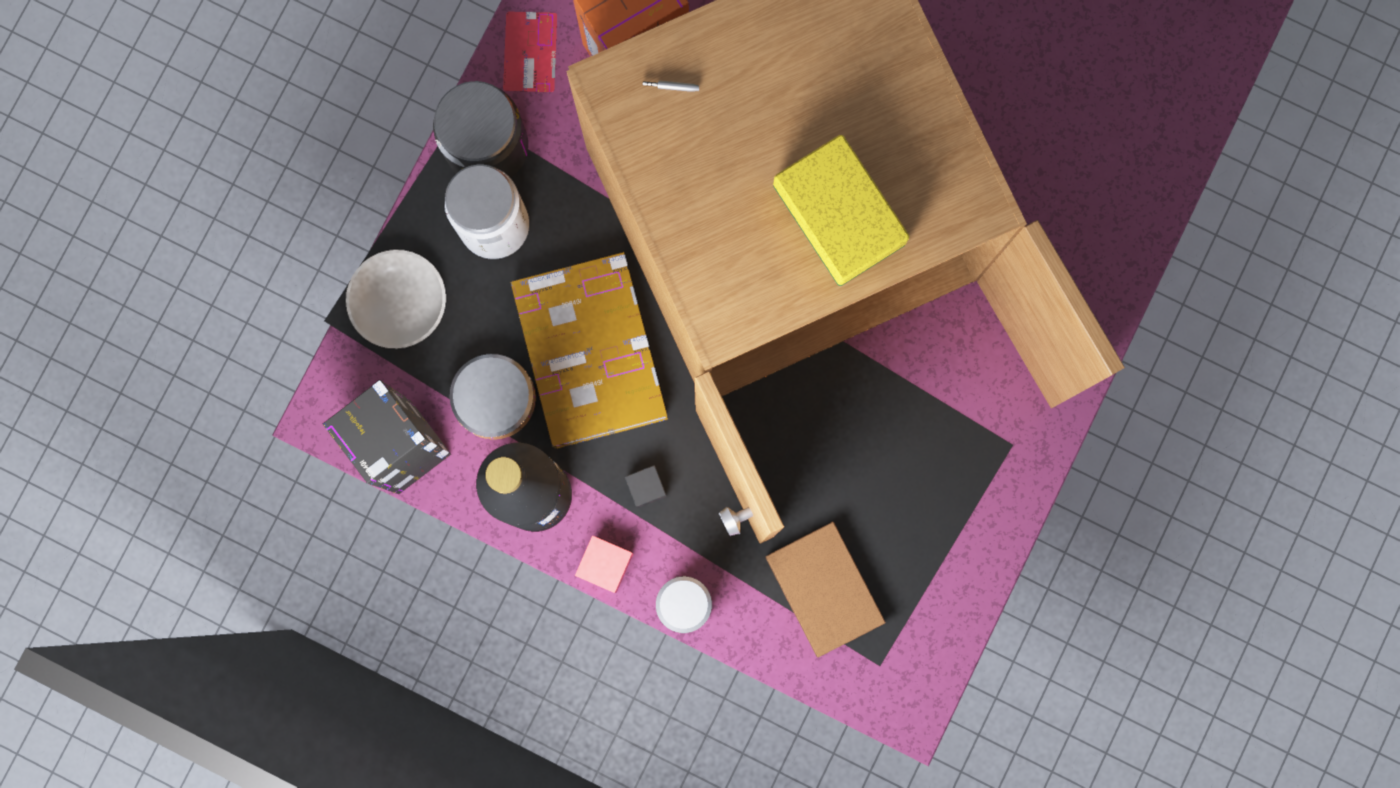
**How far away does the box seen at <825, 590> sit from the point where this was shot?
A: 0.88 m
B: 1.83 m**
B

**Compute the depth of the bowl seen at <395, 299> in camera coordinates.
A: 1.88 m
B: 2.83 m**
A

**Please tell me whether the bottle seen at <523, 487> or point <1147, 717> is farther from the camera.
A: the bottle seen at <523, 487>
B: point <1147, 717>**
B

